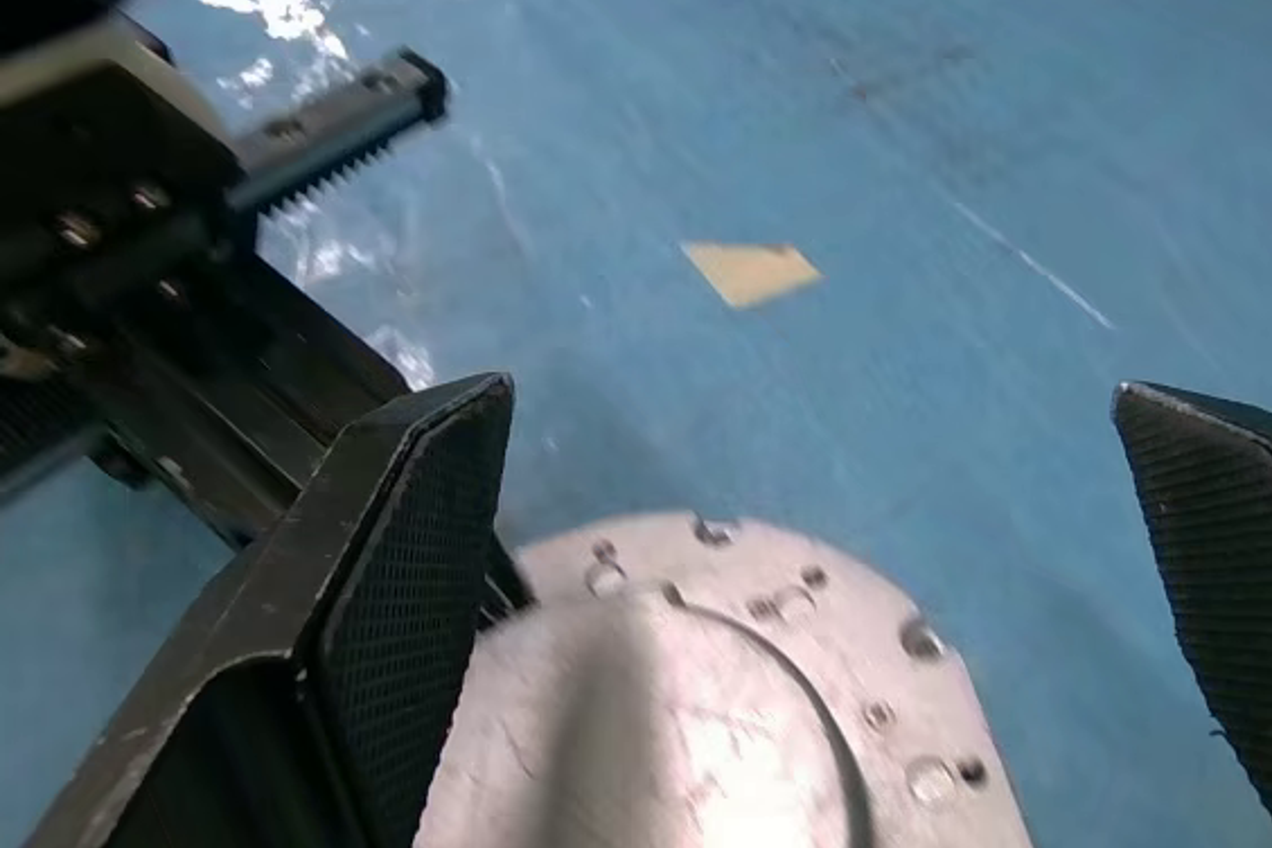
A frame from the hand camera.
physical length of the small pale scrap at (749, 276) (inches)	1
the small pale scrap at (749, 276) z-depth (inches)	9
